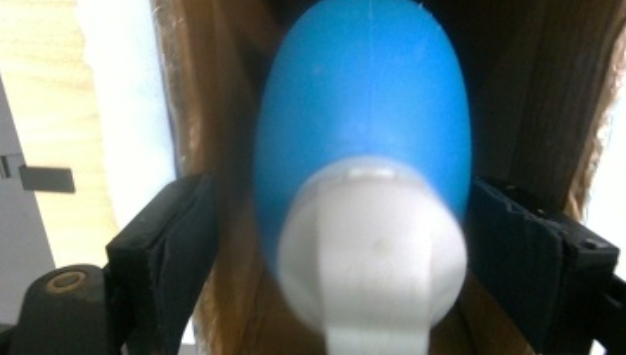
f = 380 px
how about point <120, 19>, is it farther than 170 mm from the camera
Write 1 for yes and 0 for no.
=> 1
farther from camera: point <528, 316> than point <44, 59>? Write 1 for yes and 0 for no.
=> 0
the camera and the blue bottle near <369, 111> less than 32 mm apart? Write 1 for yes and 0 for no.
=> 0
Figure out whether point <144, 7> or point <275, 201> is nearer the camera. Tell me briefly.
=> Should be point <275, 201>.
Can you measure the blue bottle near <369, 111> to point <144, 7> in mm? Tell me briefly.
=> roughly 229 mm
How much distance separates the camera from point <324, 94> in mm? Tell me briefly.
=> The camera is 71 mm from point <324, 94>.
